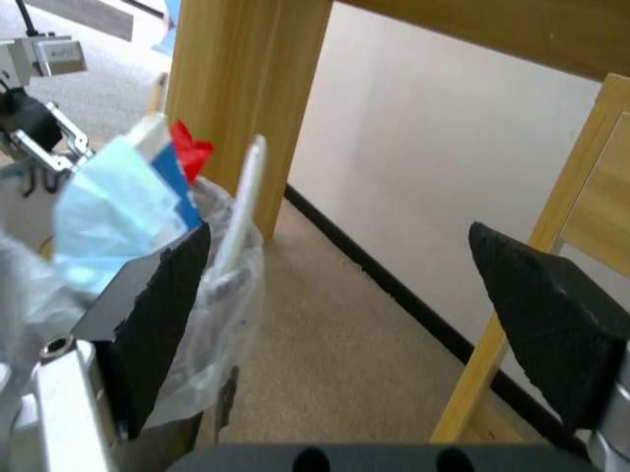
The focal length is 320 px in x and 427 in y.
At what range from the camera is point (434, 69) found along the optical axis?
104.6cm

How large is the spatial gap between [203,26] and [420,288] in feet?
2.855

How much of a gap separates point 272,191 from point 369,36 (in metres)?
0.588

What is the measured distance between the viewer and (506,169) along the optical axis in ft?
2.996

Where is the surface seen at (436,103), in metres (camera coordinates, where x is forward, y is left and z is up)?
(1.046, -0.397, 0.327)

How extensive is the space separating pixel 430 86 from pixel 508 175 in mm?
329

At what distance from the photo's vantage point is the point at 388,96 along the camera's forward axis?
1.170 metres

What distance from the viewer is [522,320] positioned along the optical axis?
9.9 centimetres

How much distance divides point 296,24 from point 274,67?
106 millimetres

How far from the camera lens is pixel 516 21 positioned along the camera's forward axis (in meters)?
0.530

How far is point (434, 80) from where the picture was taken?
1.048 metres

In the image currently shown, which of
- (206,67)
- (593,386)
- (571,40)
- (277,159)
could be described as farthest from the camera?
(277,159)

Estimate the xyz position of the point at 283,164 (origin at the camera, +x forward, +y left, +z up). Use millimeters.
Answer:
(1089, 108, 183)

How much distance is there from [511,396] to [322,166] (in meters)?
0.926

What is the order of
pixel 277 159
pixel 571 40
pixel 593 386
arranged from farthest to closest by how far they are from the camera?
1. pixel 277 159
2. pixel 571 40
3. pixel 593 386

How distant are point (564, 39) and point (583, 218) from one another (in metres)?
0.362

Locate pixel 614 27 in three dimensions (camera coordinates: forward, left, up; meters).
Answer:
(0.442, -0.415, 0.217)

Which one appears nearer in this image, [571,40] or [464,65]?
[571,40]

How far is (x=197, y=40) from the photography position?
0.724 meters

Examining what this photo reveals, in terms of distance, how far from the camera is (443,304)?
3.413 ft

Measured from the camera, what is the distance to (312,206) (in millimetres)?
1444

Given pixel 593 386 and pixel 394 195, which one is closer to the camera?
pixel 593 386

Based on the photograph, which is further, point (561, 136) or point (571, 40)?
point (561, 136)
